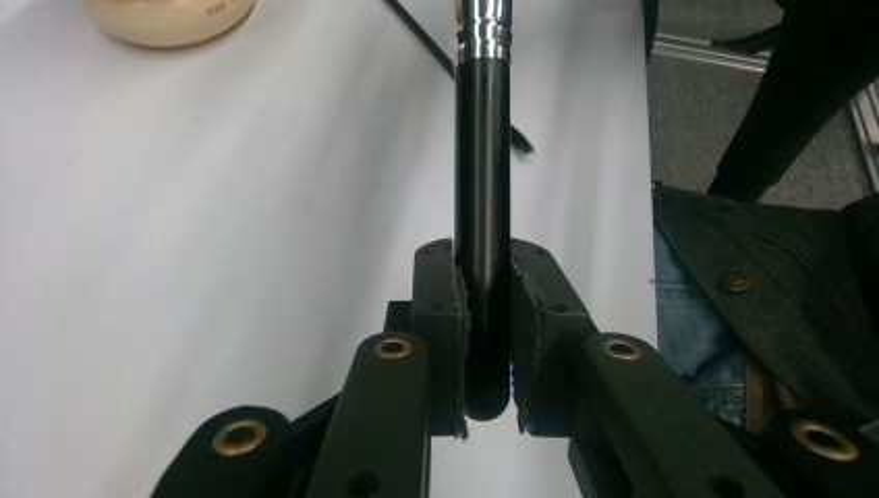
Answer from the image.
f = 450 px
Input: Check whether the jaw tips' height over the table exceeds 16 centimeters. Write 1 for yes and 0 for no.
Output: 0
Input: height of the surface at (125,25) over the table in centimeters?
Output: It's 1.8 centimeters up.
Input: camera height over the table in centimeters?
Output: It's 19.2 centimeters up.
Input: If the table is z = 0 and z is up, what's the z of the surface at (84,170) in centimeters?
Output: Its height is 0.0 centimeters.
